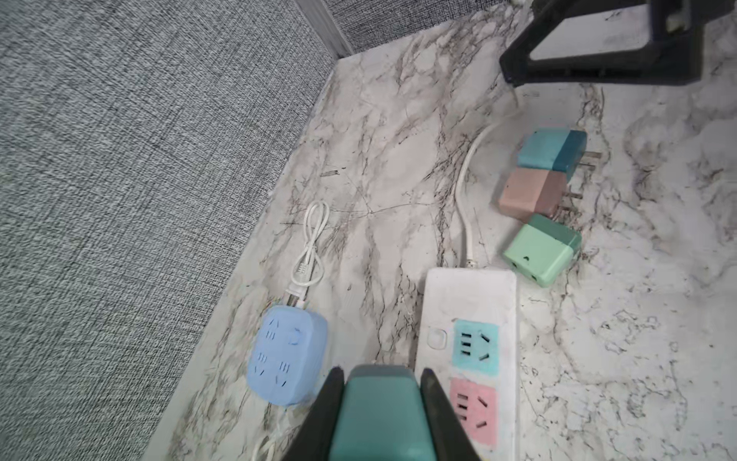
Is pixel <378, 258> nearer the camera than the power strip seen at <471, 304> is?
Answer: no
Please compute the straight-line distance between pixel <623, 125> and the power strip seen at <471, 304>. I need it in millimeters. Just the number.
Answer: 211
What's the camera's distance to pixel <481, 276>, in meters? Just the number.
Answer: 0.216
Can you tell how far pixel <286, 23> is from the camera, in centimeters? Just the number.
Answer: 52.9
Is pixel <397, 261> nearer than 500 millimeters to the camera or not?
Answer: yes
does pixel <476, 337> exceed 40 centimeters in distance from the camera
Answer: no
